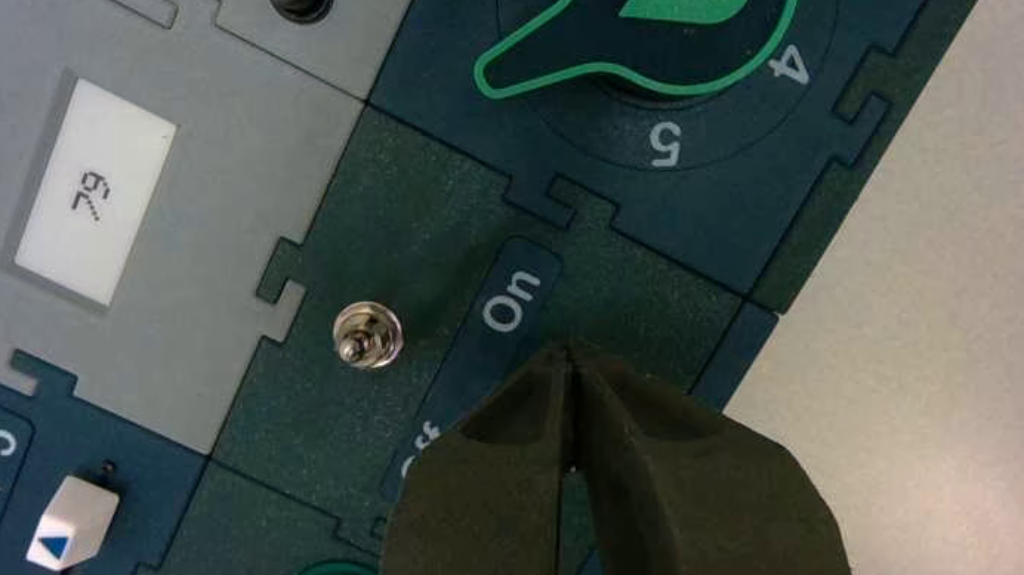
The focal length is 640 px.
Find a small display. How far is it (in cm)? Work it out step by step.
Position in the image: (95, 192)
Edge pixels: (41, 174), (144, 211)
Apparent size = √((144 − 41)² + (211 − 174)²) = 109 px
Real size ≈ 2.6 cm
Distance from the camera = focal length × real size ÷ apparent size = 640 × 2.6 ÷ 109 = 15.3 cm
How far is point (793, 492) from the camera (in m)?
0.07
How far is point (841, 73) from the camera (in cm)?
14.3
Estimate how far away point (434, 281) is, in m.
0.15
